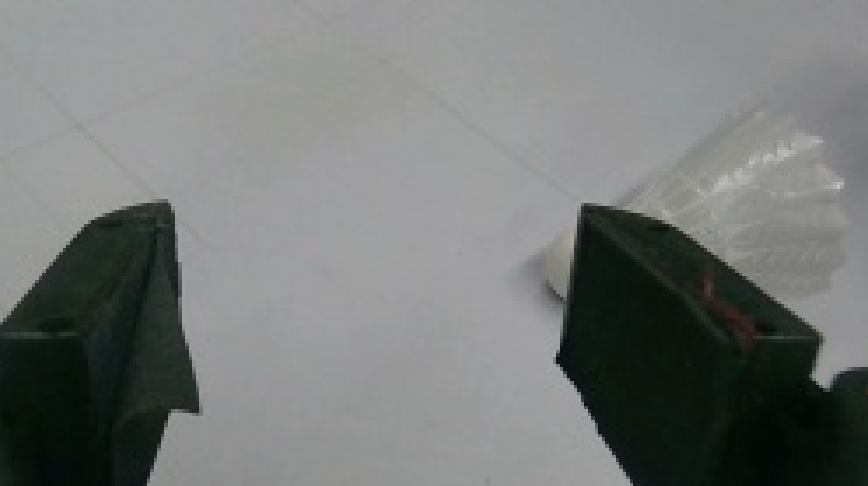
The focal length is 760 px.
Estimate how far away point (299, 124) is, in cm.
28.3
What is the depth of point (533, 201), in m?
0.276
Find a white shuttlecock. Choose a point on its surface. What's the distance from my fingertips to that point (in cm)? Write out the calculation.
Where the fingertips would meet: at (370, 278), depth ≈ 10.8 cm
White shuttlecock: at (747, 197), depth ≈ 22.4 cm
Forward = object depth - fingertip depth = 22.4 - 10.8 = 11.6 cm
Right of the fingertips ≈ 11.7 cm
Down from the fingertips ≈ -2.9 cm
Distance = √(forward² + right² + down²) = √(11.6² + 11.7² + (-2.9)²) = 16.7 cm
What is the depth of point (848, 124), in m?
0.337
